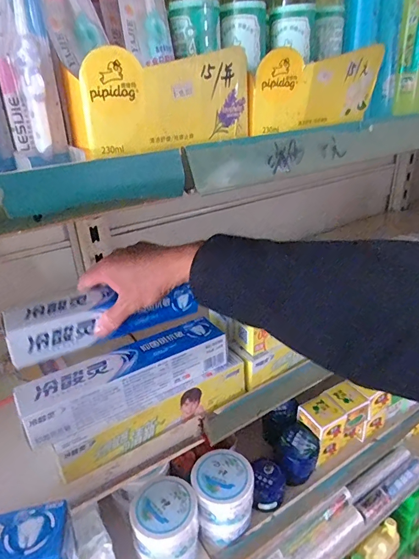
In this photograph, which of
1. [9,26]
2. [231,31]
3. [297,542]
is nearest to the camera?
[9,26]

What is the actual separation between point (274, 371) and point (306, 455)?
0.24m

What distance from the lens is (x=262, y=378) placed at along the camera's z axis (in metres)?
0.51

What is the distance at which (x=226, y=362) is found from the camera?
1.532ft

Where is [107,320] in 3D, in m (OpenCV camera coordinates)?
(-0.116, 0.047, 0.437)

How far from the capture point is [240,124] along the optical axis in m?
0.38

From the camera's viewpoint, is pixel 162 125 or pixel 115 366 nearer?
pixel 162 125

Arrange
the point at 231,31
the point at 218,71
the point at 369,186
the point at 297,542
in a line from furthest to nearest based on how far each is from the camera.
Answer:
the point at 369,186, the point at 297,542, the point at 231,31, the point at 218,71

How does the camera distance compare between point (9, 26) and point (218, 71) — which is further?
point (218, 71)

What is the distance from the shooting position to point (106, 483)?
40.8 cm

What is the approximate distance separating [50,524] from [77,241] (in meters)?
0.46

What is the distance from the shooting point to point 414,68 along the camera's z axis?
50.4 centimetres

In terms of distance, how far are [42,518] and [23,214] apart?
0.21 metres

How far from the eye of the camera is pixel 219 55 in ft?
1.08

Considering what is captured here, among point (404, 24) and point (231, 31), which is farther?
point (404, 24)

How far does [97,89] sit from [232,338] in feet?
1.09

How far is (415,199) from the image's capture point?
110.5 centimetres

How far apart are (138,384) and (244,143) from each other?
10.36 inches

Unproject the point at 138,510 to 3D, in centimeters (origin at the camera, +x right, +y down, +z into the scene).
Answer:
(-10.0, 32.9, 54.4)

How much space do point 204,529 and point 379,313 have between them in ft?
1.57

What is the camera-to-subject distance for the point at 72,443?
37.3 cm

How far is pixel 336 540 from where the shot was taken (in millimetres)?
845

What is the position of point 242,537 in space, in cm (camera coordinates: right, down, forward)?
(5.1, 40.6, 60.2)
